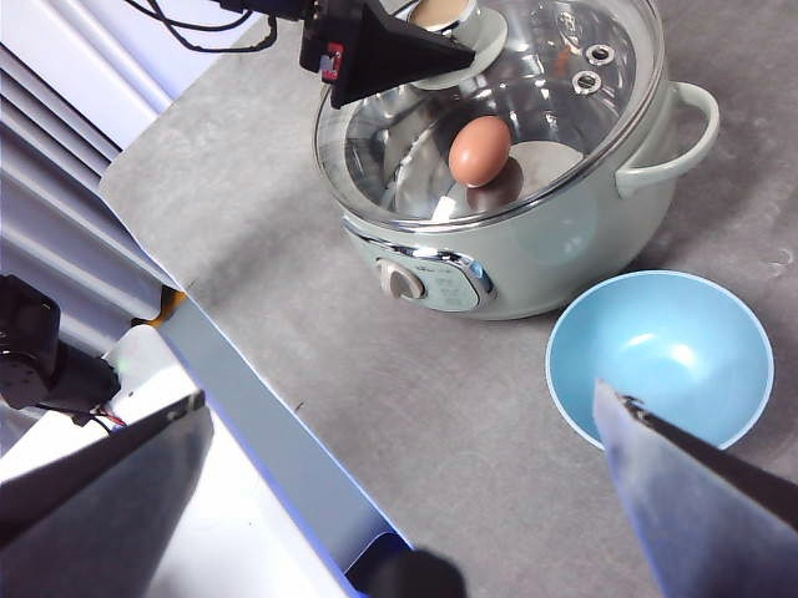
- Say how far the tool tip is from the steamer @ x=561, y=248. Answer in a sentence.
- The Euclidean distance from the gripper fingertips to the steamer @ x=561, y=248 is 23.7 centimetres.
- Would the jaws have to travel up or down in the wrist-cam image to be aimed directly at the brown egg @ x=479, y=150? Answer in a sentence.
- The gripper, to aim squarely at the brown egg @ x=479, y=150, must move in the image up.
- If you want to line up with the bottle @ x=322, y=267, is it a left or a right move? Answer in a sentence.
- This photo doesn't show any bottle.
